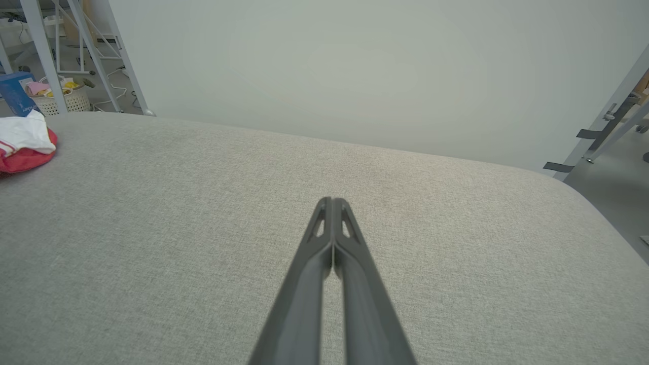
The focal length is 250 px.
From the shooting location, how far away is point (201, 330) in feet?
0.630

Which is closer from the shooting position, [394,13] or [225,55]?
[394,13]

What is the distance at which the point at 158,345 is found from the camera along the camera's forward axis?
183 millimetres

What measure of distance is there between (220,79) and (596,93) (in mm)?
838

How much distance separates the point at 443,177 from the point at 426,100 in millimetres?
258

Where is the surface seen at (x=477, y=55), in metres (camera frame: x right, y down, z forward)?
(0.304, -0.250, 0.484)

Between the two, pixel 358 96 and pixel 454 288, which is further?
pixel 358 96

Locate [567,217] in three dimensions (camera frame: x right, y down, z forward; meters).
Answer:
(0.332, 0.048, 0.328)

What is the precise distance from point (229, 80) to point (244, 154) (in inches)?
14.30

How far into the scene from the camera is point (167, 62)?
2.154ft

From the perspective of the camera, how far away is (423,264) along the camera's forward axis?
247 mm

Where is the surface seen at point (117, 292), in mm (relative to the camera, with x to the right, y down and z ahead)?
(-178, 96, 210)

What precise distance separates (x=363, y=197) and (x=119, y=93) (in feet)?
6.155

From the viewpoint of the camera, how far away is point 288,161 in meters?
0.374

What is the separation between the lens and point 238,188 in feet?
1.036

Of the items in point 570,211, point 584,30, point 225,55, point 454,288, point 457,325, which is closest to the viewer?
point 457,325

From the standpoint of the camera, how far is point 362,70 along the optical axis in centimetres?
55.0

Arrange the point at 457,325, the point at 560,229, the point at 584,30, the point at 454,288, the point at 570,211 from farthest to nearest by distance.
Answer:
the point at 584,30
the point at 570,211
the point at 560,229
the point at 454,288
the point at 457,325

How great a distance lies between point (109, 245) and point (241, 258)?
135 mm

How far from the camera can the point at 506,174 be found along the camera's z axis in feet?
1.327

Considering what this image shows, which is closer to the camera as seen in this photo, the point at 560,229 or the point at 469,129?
the point at 560,229

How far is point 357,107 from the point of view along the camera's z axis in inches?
23.71

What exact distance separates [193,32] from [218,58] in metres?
0.079
